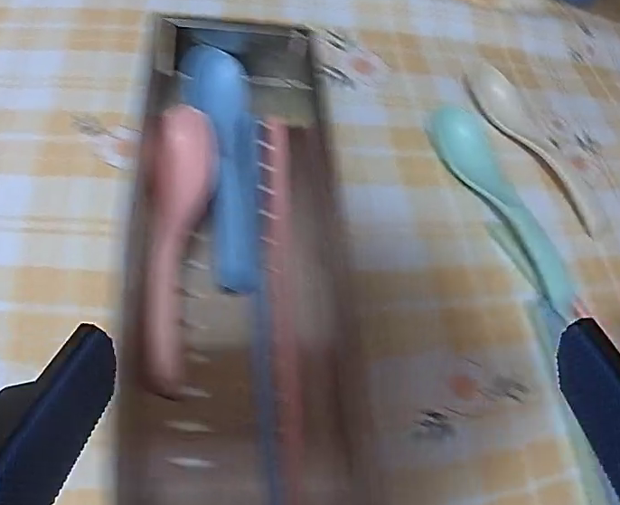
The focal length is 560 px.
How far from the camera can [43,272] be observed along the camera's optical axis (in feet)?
0.82

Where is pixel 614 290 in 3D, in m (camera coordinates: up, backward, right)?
(-0.030, -0.320, 0.194)

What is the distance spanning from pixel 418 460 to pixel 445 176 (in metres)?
0.18

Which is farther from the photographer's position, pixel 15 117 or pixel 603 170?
pixel 603 170

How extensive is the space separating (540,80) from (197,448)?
0.38m

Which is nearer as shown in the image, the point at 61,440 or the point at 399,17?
the point at 61,440

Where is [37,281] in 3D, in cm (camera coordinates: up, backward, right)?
(-1.7, -24.6, -13.1)

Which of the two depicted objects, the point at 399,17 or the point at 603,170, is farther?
the point at 399,17

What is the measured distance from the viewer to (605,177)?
37.6 centimetres

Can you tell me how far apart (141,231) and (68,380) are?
0.506 feet

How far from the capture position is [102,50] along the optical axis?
332 millimetres

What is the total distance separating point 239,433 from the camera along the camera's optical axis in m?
0.23

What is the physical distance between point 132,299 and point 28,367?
6.4 centimetres

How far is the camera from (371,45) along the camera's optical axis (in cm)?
39.4

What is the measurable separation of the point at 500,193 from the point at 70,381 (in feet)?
0.93

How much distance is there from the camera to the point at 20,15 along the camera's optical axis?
333 mm

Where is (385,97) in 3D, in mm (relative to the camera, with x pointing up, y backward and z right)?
(105, -366, 51)

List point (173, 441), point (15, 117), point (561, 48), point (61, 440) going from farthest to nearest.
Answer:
point (561, 48)
point (15, 117)
point (173, 441)
point (61, 440)

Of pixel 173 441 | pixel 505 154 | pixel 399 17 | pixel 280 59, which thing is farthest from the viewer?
pixel 399 17

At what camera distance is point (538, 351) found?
0.28 meters

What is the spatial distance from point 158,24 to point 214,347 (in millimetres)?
186

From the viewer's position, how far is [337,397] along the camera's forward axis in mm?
246

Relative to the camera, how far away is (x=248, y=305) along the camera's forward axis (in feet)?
0.87
